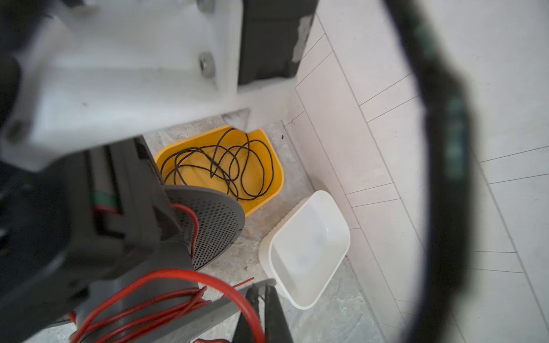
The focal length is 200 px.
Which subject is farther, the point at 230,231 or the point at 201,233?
the point at 230,231

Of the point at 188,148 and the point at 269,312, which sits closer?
the point at 269,312

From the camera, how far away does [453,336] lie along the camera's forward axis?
46.9cm

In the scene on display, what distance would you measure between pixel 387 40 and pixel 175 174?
1.446 feet

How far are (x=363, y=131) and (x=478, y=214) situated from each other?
243 mm

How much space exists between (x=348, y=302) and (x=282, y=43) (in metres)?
0.644

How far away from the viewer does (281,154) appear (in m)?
0.543

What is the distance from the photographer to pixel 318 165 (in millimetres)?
572

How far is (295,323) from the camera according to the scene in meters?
0.433

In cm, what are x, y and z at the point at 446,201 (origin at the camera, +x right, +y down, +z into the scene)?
(32.9, 5.6, 39.8)

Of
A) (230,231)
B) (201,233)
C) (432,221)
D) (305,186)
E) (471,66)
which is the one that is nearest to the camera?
(201,233)

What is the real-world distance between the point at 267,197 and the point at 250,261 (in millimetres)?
135

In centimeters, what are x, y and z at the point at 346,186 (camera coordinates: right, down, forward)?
(18.9, 4.0, 53.5)

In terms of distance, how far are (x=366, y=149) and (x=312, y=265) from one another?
293 millimetres

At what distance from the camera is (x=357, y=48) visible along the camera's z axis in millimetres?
416

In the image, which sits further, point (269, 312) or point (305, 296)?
point (305, 296)

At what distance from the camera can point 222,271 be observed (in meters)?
0.373

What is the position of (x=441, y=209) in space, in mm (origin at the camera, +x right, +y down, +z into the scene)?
(328, 72, 408)

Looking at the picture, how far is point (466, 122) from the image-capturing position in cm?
34.7

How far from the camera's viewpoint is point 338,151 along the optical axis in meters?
0.518

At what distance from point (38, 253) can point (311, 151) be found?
22.12 inches

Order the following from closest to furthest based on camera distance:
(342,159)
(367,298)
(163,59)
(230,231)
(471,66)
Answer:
(163,59) < (230,231) < (471,66) < (342,159) < (367,298)

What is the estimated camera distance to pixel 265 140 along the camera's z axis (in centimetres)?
44.4
